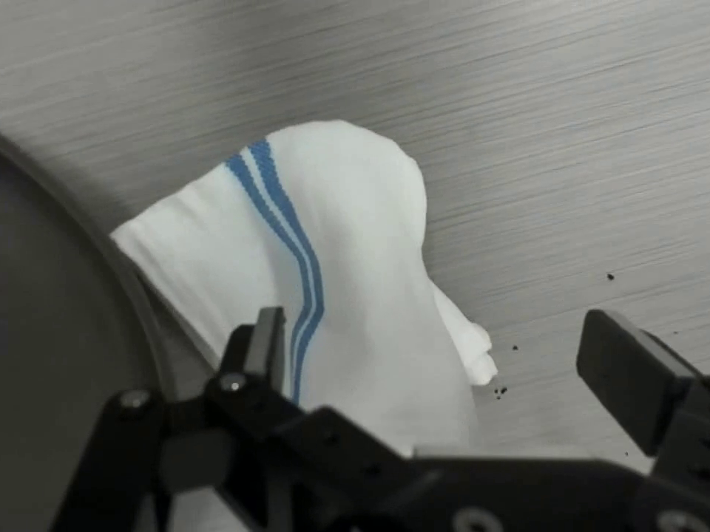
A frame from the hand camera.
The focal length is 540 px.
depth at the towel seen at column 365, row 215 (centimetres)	24.5
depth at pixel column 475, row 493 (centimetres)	8.1
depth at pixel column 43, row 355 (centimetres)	28.0
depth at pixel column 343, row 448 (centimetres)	8.8
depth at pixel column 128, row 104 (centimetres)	26.0
